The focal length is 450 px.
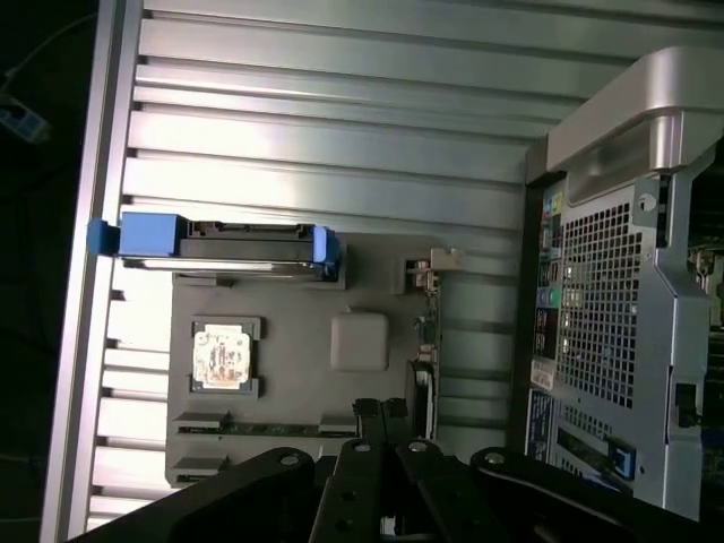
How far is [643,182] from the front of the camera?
0.224 meters

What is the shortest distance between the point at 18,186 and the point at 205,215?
1133 mm

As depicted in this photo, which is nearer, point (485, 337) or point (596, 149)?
point (596, 149)

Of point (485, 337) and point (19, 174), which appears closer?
point (485, 337)

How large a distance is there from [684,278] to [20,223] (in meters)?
1.422

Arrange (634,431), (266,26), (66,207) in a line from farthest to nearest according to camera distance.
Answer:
(66,207)
(266,26)
(634,431)

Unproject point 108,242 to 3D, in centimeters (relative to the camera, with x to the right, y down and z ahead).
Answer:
(-11.9, -1.6, 20.8)

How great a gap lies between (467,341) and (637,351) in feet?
0.504

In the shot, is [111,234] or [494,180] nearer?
[111,234]

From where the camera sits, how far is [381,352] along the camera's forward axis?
222 mm

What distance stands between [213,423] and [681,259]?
315 millimetres

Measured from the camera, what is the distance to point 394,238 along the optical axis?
36.4 cm

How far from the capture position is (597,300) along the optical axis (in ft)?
0.878

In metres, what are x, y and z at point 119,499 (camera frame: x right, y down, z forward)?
(-0.196, 0.181, 0.358)

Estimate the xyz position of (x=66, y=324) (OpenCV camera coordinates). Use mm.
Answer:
(-242, 39, 362)

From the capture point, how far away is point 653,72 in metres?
0.212

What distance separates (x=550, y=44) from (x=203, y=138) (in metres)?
0.306

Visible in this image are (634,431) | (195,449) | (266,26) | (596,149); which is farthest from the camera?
(266,26)

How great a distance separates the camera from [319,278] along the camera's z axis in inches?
12.56

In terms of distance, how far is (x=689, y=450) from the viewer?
7.88 inches

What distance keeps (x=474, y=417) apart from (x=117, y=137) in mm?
377

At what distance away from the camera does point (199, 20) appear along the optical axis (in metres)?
0.374

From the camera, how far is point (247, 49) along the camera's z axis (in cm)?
37.4
